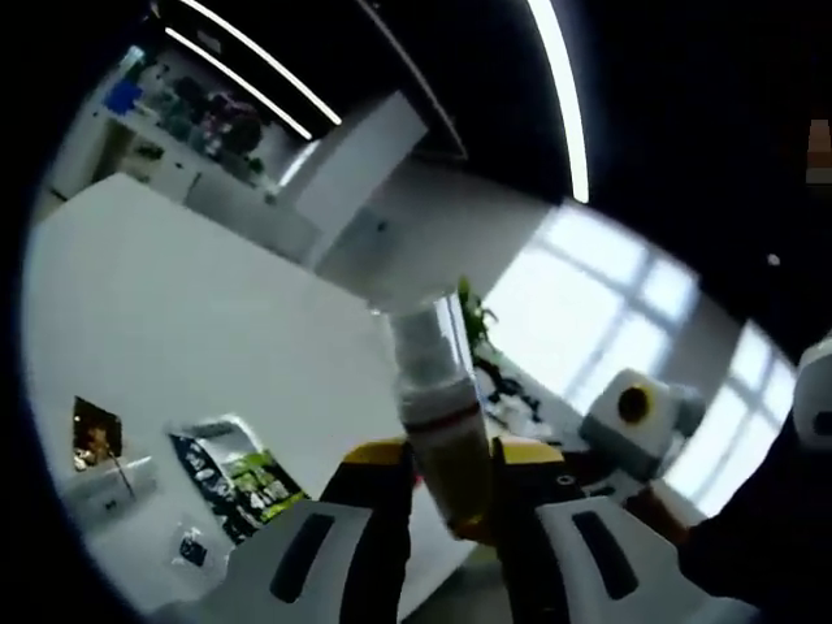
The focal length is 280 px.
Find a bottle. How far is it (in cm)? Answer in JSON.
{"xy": [440, 415], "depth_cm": 8.5}
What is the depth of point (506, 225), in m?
2.595
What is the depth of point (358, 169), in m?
2.337
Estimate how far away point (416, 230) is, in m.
2.924
